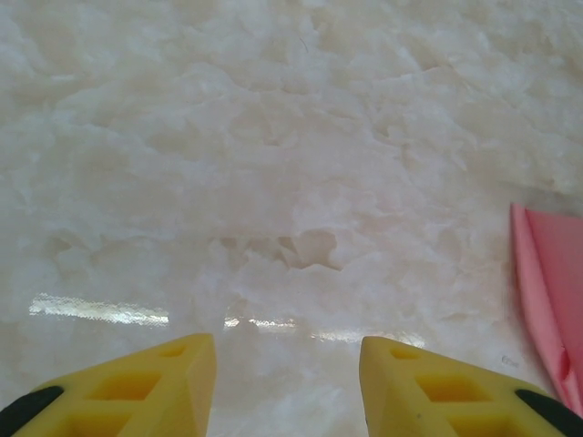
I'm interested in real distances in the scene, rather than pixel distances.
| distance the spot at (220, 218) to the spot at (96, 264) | 7.6 centimeters |
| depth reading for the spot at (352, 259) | 24.0 centimeters |
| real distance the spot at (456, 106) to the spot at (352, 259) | 15.9 centimeters |
